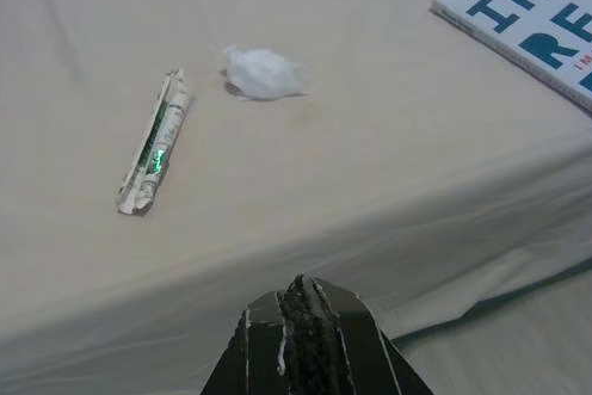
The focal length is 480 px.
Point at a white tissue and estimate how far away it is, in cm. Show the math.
Location: (260, 73)
Edge pixels: (227, 70), (303, 78)
Span in the image = sqrt((303 - 227)^2 + (78 - 70)^2) = 76 px
Physical span: about 4.3 cm
Depth = focal length * physical span / span in the image = 480 * 4.3 / 76 = 27.2 cm
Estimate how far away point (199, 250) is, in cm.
24.0
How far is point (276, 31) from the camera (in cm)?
28.9
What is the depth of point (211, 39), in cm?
29.1
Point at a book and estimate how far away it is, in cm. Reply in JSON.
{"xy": [554, 19], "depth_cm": 26.5}
